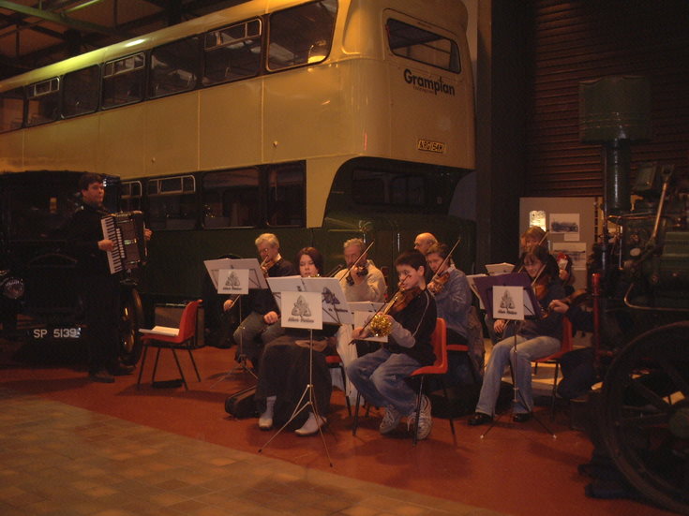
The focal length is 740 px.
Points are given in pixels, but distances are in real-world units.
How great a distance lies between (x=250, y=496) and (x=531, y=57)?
8.74 metres

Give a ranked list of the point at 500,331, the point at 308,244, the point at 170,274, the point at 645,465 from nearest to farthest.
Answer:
1. the point at 645,465
2. the point at 500,331
3. the point at 308,244
4. the point at 170,274

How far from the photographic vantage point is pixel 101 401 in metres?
7.08

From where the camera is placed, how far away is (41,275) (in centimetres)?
894

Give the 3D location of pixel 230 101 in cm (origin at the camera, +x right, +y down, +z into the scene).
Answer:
(-149, -204, 971)

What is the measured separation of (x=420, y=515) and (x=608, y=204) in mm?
2381

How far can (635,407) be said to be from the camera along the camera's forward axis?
4.08 meters

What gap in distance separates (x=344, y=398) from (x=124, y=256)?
9.50ft

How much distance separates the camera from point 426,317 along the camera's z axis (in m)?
5.62

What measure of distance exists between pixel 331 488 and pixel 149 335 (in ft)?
12.0

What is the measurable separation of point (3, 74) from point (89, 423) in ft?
58.2

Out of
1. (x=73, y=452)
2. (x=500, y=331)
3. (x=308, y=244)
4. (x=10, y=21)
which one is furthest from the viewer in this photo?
(x=10, y=21)

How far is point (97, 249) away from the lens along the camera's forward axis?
26.4 feet

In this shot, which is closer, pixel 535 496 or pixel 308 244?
pixel 535 496

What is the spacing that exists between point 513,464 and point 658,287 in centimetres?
170

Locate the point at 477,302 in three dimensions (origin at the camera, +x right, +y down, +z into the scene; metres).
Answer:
(1.74, 0.58, 9.76)

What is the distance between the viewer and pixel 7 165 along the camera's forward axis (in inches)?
550

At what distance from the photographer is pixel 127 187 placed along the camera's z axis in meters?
11.4

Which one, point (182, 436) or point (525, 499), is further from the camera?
point (182, 436)

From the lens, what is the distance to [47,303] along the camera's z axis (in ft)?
29.3

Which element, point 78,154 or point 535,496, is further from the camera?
point 78,154

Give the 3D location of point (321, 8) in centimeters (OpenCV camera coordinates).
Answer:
(-27, -291, 869)

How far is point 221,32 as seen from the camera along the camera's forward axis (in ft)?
32.5
